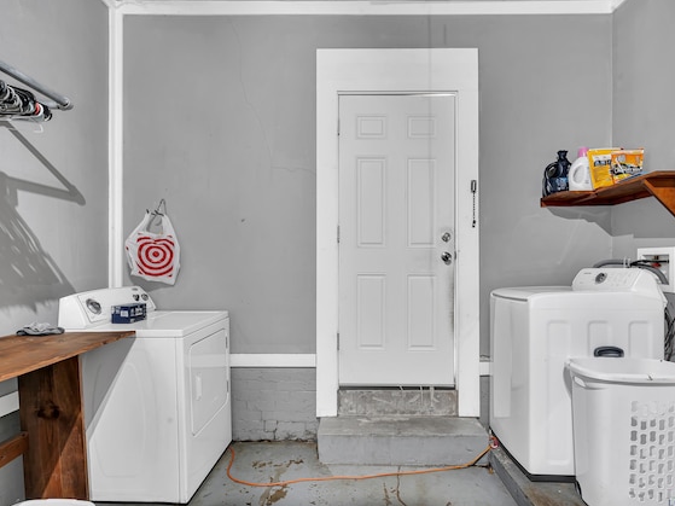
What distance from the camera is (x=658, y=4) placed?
82.4 inches

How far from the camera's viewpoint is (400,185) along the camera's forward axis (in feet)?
8.06

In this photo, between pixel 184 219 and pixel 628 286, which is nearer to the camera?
pixel 628 286

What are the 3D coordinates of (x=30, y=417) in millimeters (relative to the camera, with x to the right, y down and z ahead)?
(-1265, 677, 1717)

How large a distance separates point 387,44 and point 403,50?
0.36 feet

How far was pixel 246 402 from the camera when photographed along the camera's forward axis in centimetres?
248

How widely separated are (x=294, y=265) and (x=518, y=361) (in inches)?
51.7

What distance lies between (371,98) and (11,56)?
1721 millimetres

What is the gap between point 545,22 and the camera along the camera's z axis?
2.45 meters

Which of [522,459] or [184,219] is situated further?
[184,219]

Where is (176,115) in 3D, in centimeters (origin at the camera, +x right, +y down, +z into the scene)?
(-96, -82, 249)

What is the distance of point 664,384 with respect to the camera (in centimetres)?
155

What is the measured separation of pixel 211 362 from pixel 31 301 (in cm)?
84

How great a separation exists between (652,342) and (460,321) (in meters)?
0.90

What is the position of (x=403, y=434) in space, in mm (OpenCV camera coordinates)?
(352, 962, 2210)

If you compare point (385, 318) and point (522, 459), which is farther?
point (385, 318)

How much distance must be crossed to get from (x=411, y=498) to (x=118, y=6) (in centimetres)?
313

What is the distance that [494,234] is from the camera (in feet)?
8.12

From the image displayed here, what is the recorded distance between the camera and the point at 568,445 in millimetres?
1850

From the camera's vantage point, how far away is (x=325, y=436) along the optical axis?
2.21 metres

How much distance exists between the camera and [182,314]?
7.58 feet
